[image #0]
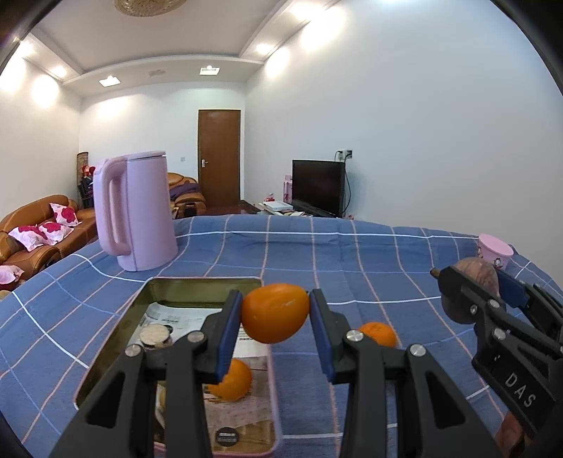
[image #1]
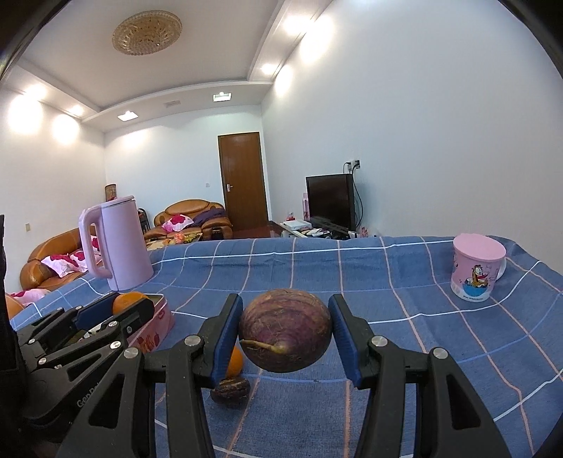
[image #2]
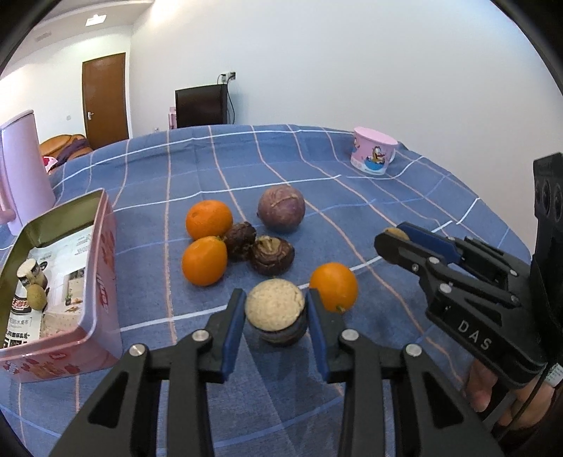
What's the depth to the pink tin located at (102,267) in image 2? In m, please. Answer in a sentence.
The camera is 0.128 m from the pink tin located at (102,267) in image 2.
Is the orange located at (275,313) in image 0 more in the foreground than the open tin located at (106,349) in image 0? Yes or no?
Yes
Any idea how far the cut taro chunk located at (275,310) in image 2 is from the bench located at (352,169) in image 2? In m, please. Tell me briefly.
Approximately 0.391 m.
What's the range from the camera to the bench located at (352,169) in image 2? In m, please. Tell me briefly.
0.412 m.
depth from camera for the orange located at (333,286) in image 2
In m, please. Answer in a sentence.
The orange located at (333,286) in image 2 sits about 0.136 m away.
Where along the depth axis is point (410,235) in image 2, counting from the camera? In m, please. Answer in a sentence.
It's about 0.145 m away.
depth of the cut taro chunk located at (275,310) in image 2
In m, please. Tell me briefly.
Estimated at 0.107 m.
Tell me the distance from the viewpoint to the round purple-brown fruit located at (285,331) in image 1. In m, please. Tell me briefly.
0.087 m, roughly.
